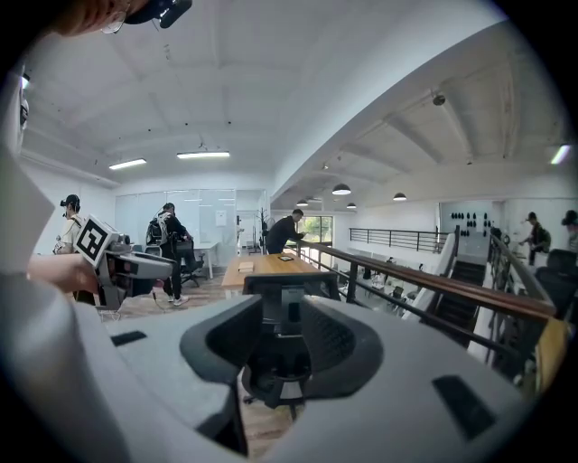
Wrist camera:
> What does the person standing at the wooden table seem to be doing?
Leaning over the table
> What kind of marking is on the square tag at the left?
A black-and-white blocky fiducial pattern
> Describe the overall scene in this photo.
This is a bright, white-walled indoor workspace on an upper level, with a wooden table, an office chair and several people around. A railing on the right overlooks a lower area with stairs, and lights hang from the ceiling. Gripper jaws are in the foreground, and part of another device with a black-and-white marker is on the left.
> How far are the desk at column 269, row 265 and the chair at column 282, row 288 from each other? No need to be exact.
Looks like 1.4 meters.
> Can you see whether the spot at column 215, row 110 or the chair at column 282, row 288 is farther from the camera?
The spot at column 215, row 110 is further.
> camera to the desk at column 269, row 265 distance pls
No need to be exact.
Maybe 1.7 meters.
